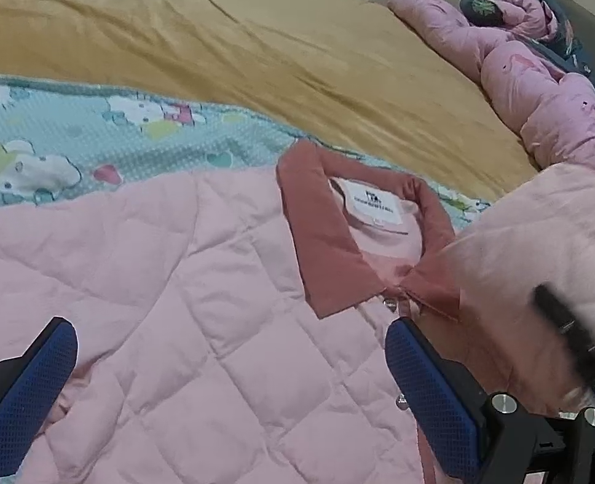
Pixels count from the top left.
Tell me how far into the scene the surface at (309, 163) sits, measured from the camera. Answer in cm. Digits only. 37
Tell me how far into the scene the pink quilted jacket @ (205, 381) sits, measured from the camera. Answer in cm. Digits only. 24
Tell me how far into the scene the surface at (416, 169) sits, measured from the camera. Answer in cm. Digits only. 55
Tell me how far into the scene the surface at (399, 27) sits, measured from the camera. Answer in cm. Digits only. 124
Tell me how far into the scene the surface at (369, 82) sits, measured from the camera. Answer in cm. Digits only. 71
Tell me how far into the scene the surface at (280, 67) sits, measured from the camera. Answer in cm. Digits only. 60
